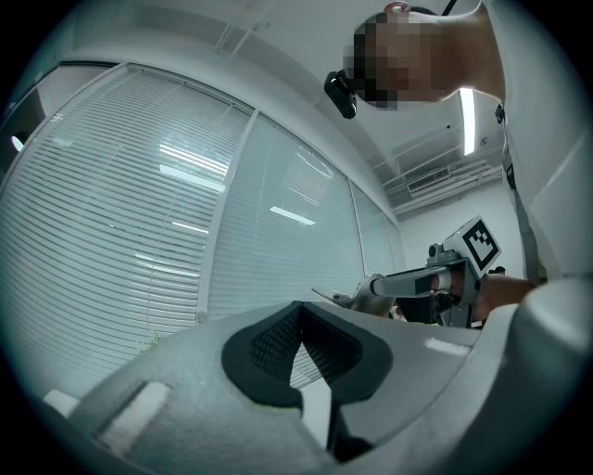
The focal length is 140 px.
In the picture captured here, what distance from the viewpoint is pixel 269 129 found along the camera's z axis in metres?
0.820

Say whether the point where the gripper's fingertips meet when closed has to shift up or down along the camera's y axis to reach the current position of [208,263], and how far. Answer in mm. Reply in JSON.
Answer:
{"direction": "down", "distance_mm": 34}

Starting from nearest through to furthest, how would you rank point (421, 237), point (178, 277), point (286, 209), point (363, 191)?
point (178, 277) < point (286, 209) < point (363, 191) < point (421, 237)

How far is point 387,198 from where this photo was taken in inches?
106.57

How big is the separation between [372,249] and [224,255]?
129.6 cm

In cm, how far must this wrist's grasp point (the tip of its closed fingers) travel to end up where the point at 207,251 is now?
44.0

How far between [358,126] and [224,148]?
2163 mm

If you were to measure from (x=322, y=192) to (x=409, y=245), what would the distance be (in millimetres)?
2700

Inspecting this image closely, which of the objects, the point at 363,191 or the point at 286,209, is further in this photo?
the point at 363,191

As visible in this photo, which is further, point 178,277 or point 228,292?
point 228,292

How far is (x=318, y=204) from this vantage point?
905mm

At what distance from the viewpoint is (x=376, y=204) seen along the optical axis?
1860 millimetres

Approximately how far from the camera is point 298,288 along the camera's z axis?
2.043 feet

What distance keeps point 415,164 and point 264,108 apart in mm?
2935

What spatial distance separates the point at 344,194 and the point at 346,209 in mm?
159

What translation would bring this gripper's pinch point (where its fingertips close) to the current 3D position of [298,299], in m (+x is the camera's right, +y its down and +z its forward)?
(-0.002, 0.232, 0.495)

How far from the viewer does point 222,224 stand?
1.599 ft

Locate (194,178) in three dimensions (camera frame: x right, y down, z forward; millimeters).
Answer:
(-403, -226, 450)

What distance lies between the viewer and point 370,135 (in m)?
1.774

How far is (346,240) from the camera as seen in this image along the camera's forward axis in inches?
39.45

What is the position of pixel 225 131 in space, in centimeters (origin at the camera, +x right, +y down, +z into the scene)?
(-38.4, -56.4, 59.6)

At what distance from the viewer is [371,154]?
2.194m

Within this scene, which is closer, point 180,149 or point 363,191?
point 180,149

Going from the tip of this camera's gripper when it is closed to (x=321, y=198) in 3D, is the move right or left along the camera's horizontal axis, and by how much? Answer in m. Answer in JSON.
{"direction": "right", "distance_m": 0.165}

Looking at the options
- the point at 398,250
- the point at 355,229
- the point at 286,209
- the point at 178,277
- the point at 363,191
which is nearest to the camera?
the point at 178,277

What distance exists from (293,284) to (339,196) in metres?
0.867

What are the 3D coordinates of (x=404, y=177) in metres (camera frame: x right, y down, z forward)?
(2.262, -1.248, 2.406)
